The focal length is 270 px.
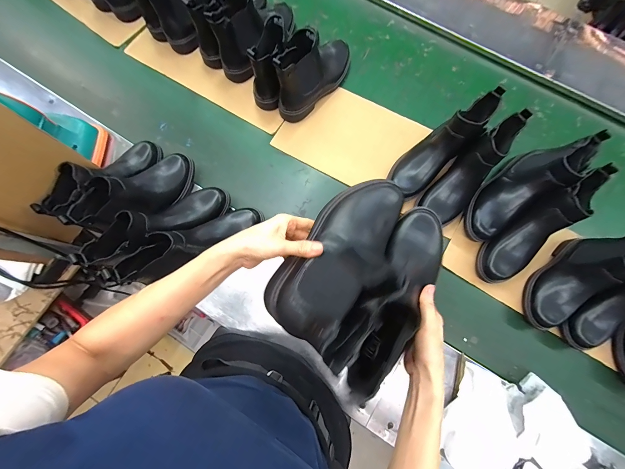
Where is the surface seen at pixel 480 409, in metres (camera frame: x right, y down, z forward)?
(0.320, 0.333, 0.516)

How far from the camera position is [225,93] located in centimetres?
77.0

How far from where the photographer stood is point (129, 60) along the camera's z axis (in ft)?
2.63

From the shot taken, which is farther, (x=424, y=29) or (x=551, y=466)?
(x=424, y=29)

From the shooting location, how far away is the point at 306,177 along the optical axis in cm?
70.8

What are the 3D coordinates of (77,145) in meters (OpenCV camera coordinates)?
(-0.554, -0.210, 0.642)

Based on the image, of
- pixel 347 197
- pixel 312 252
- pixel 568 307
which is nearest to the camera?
pixel 312 252

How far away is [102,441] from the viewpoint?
0.18m

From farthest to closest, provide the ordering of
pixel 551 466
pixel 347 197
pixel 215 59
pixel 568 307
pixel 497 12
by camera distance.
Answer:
pixel 497 12 → pixel 215 59 → pixel 568 307 → pixel 551 466 → pixel 347 197

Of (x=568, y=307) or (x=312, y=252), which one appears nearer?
(x=312, y=252)

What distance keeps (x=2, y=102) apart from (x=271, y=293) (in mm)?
642

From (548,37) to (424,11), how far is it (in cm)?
36.2

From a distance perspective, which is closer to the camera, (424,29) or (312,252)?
(312,252)

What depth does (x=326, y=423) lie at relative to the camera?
382 millimetres

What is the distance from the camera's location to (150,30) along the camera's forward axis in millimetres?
806

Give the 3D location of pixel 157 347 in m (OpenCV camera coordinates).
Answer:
(-0.753, 0.552, 1.323)

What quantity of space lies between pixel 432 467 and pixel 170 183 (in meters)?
0.68

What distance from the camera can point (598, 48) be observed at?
0.78 m

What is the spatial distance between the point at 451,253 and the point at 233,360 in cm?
53.8

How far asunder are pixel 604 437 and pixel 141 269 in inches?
39.59

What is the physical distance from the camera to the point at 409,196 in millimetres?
655

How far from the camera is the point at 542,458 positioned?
0.50 meters

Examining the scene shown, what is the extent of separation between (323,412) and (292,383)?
60mm
